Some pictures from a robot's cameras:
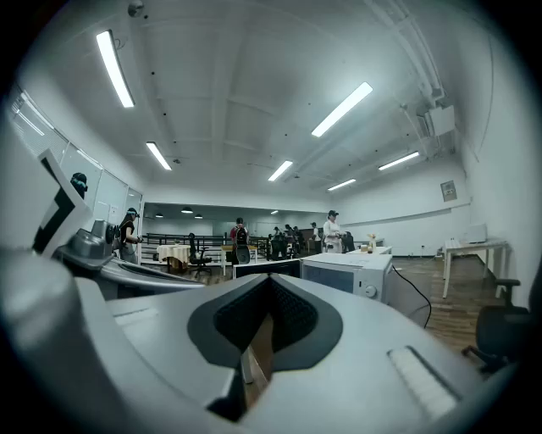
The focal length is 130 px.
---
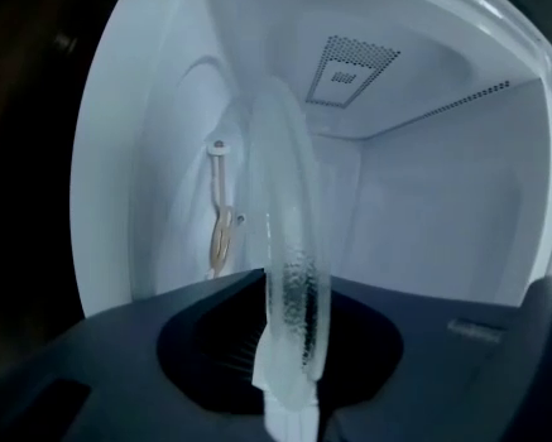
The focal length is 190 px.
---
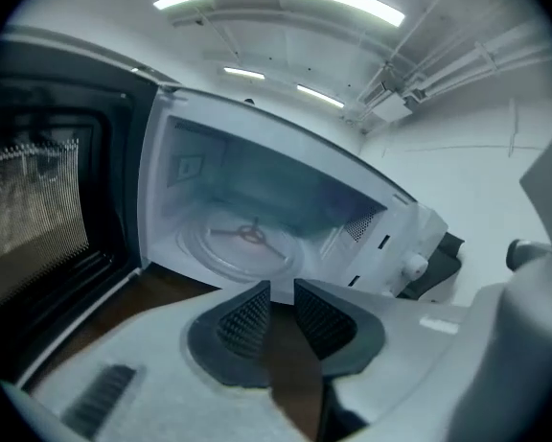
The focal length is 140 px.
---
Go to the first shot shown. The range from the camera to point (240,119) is 2.7 m.
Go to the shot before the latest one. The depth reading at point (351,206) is 0.3 m.
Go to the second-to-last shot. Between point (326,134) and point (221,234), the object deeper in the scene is point (326,134).
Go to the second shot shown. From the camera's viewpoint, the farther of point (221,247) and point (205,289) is point (221,247).
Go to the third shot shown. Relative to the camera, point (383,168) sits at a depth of 2.7 m.
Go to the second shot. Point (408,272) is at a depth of 0.2 m.
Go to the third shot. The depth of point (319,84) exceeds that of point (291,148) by 2.7 m.
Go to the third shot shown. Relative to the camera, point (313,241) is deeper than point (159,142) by 0.2 m.
